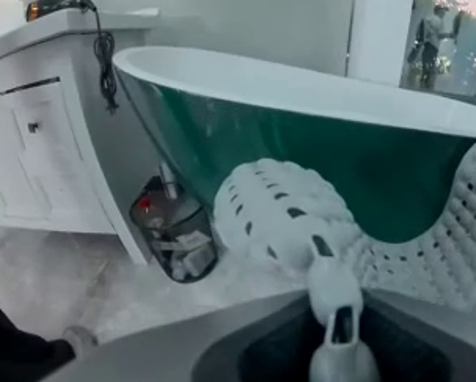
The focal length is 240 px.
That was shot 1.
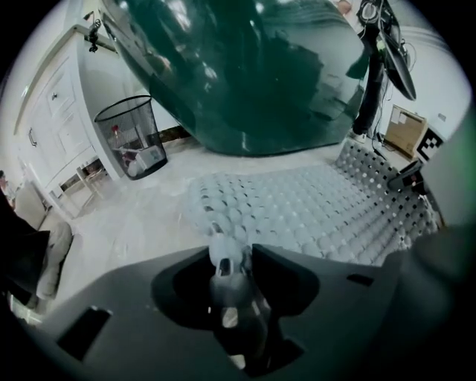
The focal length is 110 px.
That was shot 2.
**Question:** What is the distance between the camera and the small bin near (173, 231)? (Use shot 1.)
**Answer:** It's about 73.3 cm away.

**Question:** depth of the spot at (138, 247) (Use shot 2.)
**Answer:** I'd say 15.4 cm.

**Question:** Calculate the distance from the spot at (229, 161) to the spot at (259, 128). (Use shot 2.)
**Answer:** Roughly 13.9 cm in a straight line.

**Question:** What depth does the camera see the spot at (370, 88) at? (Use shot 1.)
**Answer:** 79.4 cm.

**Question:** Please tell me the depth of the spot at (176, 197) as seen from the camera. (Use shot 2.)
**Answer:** 24.8 cm, roughly.

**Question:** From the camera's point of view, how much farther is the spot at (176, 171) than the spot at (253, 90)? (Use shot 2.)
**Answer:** Looks like 14.6 cm.

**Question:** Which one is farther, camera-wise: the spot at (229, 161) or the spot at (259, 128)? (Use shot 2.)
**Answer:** The spot at (229, 161) is deeper.

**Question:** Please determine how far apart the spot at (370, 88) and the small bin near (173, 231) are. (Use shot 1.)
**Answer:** About 87.4 cm, straight-line.

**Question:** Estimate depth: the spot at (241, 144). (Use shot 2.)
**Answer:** It's about 32.6 cm away.

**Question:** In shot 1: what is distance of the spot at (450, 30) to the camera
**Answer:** Somewhere near 80.0 cm.

